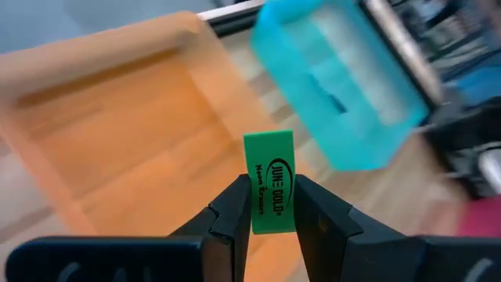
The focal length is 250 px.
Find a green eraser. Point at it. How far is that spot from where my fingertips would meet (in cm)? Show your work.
Where the fingertips would meet: pixel (275, 187), depth ~ 11.0 cm
Green eraser: pixel (268, 145), depth ~ 9.6 cm
Forward = object depth - fingertip depth = 9.6 - 11.0 = -1.4 cm
Right of the fingertips ~ -0.4 cm
Down from the fingertips ~ -1.8 cm
Distance = sqrt(forward**2 + right**2 + down**2) = sqrt((-1.4)**2 + (-0.4)**2 + (-1.8)**2) = 2.3 cm
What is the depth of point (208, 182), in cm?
27.6
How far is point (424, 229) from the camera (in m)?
0.411
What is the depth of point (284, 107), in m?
0.357
